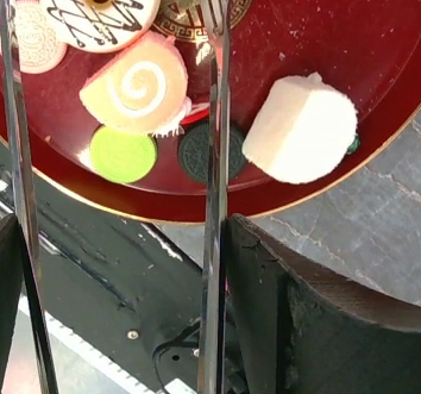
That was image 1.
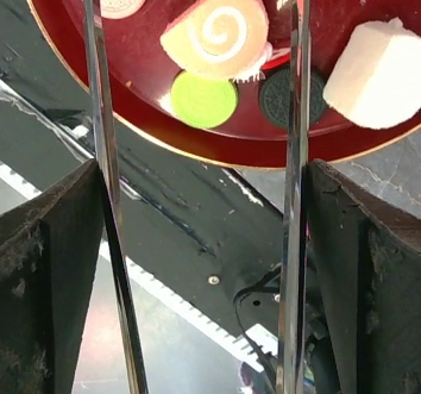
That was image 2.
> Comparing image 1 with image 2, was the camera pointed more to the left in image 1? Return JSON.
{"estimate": "no"}
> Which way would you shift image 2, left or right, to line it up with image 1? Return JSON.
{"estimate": "left"}
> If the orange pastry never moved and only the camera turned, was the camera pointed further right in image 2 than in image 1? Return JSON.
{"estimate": "no"}
